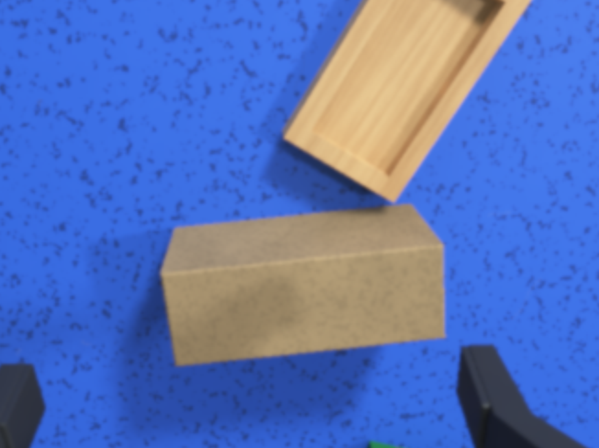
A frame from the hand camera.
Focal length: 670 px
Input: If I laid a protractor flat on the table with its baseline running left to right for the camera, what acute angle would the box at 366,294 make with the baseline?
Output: 5°
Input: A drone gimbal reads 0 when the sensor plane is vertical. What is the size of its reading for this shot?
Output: 71°
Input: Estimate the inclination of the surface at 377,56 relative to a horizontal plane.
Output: 0°
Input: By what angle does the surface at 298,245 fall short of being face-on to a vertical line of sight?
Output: 90°
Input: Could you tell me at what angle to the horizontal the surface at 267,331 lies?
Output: 0°
